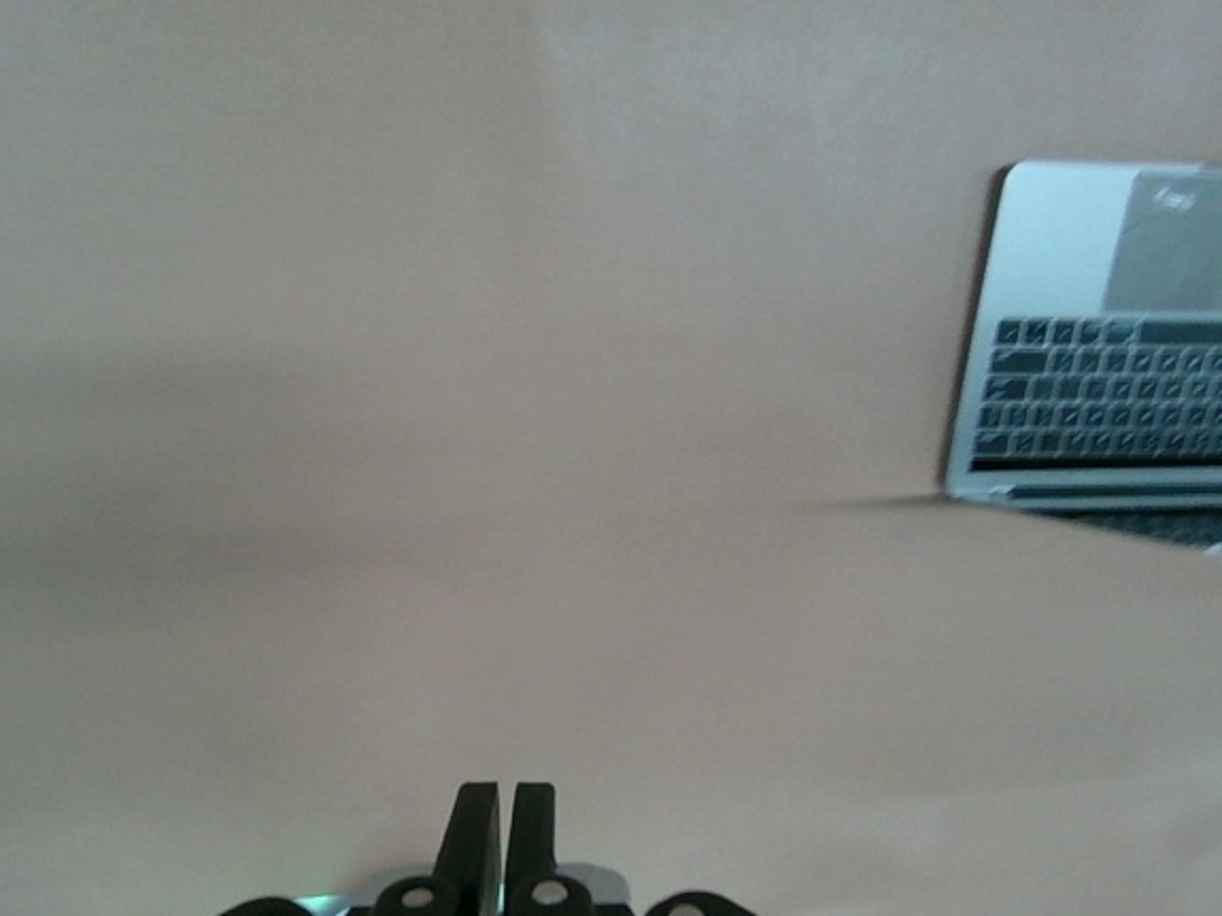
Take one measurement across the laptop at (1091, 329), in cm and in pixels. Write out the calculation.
Physical size ≈ 23.8 cm
Edge pixels: (1089, 521), (1094, 164)
Size in the image = √((1094 - 1089)² + (521 - 164)²) = 357 px
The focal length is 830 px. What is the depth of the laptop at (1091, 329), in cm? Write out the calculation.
Distance = focal length × physical size / size in the image = 830 × 23.8 / 357 = 55.3 cm
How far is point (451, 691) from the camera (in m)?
0.578
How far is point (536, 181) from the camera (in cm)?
46.4
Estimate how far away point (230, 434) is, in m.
0.497
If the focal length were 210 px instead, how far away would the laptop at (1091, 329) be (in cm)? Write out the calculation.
Distance = focal length × physical size / size in the image = 210 × 23.8 / 357 = 14.0 cm
